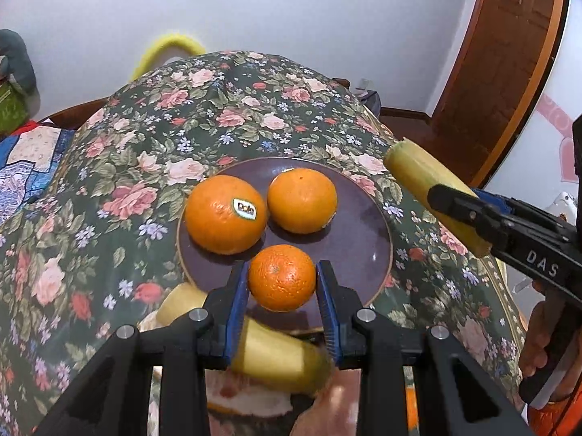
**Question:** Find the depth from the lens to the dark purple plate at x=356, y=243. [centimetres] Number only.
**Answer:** 22.9

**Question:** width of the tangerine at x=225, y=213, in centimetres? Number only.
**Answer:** 6.4

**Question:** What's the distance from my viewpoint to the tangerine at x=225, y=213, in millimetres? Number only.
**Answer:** 173

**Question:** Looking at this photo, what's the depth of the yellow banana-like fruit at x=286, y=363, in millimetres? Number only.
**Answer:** 121

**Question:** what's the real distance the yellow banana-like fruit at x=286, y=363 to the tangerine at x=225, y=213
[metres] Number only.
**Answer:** 0.108

